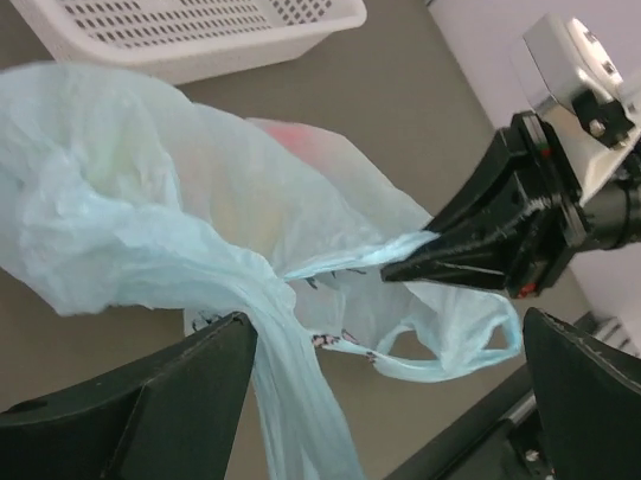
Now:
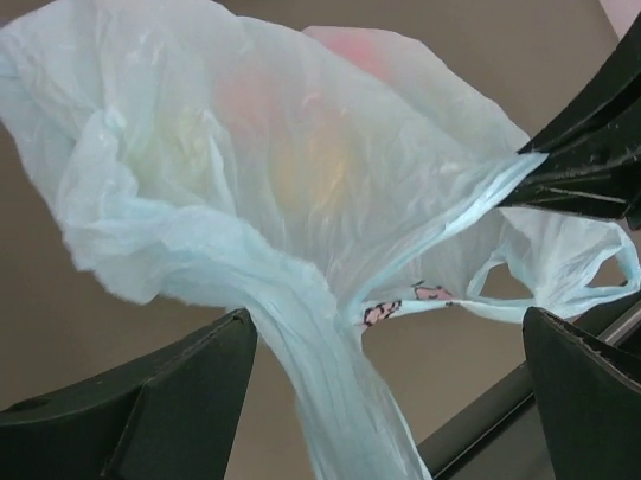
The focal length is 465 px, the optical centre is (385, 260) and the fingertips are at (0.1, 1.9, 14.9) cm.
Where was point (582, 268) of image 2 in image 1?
[478, 334]
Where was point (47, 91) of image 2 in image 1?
[7, 136]
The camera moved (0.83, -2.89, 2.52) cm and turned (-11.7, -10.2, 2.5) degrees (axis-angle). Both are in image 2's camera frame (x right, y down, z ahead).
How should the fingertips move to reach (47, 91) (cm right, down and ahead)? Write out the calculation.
Match in image 1: (7, 136)
Lens distortion: small
With the camera's turn undone = (7, 136) rotated by (11.7, 10.2, -2.5) degrees = (102, 64)
Disparity in x = 102 − 47 = 55 px
Pixels from centre = 102 − 385 = -283 px
Depth = (focal length × move right − pixels from centre × move ahead) ÷ disparity = (465 × 0.83 − (-283) × 2.52) ÷ 55 = (385.95 − (-713.16)) ÷ 55 = 1099.11 ÷ 55 = 20.0 cm
Right of the camera ≈ -14.7 cm
Down from the camera ≈ -7.4 cm
Offset = (right, down, depth) − fingertips = (-14.7, -7.4, 20.0) − (0.1, 1.9, 14.9) = (-14.8, -9.3, 5.1) cm
Between the fingers? no
